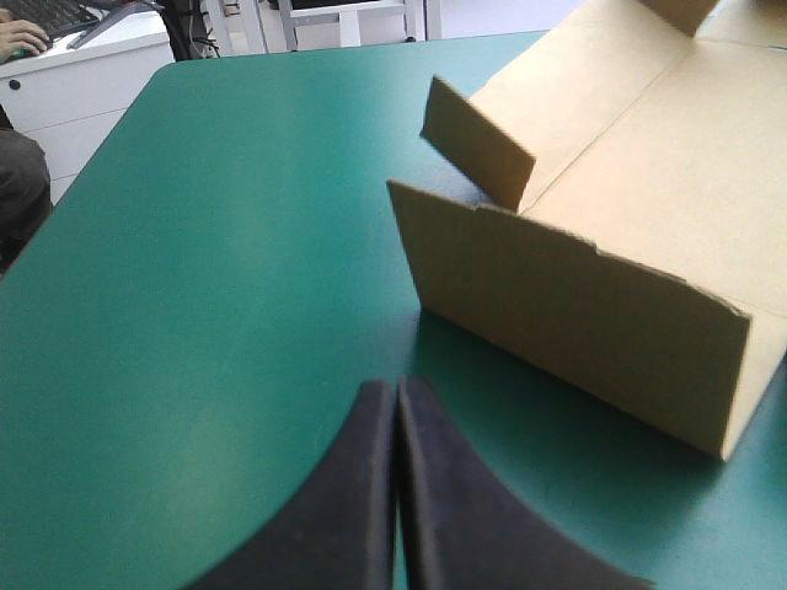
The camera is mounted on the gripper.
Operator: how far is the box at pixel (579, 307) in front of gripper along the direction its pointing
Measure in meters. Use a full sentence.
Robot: Only counting the approach direction, the box at pixel (579, 307) is forward of the fingertip plane by 0.152 meters.
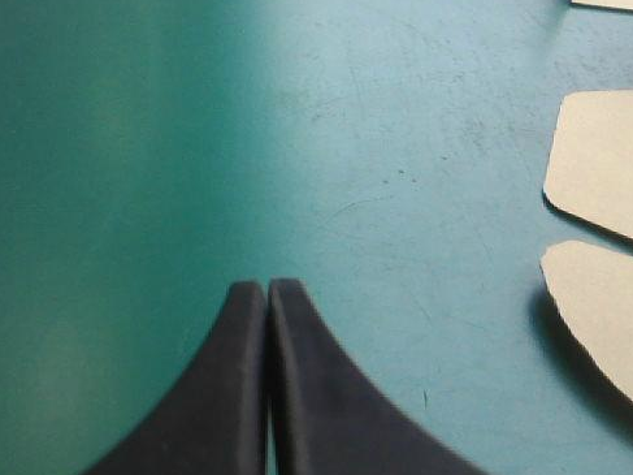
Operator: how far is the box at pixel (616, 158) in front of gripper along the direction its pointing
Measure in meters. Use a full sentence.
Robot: Only counting the approach direction, the box at pixel (616, 158) is forward of the fingertip plane by 0.258 meters.
